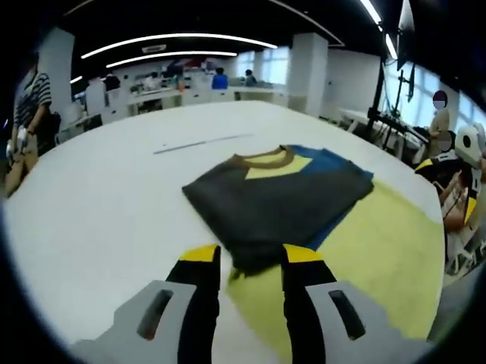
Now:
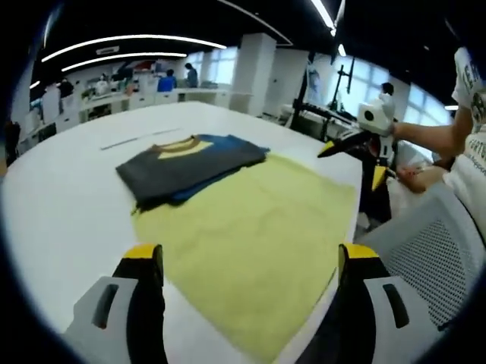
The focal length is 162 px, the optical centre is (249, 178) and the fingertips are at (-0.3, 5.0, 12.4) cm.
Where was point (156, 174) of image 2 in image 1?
[250, 204]
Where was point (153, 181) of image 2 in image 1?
[249, 216]
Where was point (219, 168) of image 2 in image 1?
[338, 203]
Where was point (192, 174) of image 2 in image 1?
[305, 208]
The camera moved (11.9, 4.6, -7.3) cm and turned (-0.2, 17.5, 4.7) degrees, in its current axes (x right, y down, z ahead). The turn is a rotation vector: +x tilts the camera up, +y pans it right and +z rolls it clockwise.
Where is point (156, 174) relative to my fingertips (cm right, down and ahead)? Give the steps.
Same point in image 1: (250, 204)
Lens distortion: too large to triangulate
Depth by eye ~ 25.2 cm
Right of the camera ~ -16.6 cm
Down from the camera ~ -0.7 cm
From the fingertips = (right, down, depth) - fingertips = (-16.6, -0.7, 25.2) - (-0.3, 5.0, 12.4) = (-16.3, -5.7, 12.8) cm
Is that point where the fingertips would close? no
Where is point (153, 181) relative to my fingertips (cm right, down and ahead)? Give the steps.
Same point in image 1: (249, 216)
Lens distortion: too large to triangulate
Depth by eye ~ 23.3 cm
Right of the camera ~ -16.0 cm
Down from the camera ~ 0.5 cm
From the fingertips = (right, down, depth) - fingertips = (-16.0, 0.5, 23.3) - (-0.3, 5.0, 12.4) = (-15.7, -4.5, 10.9) cm
Is that point where the fingertips would close? no
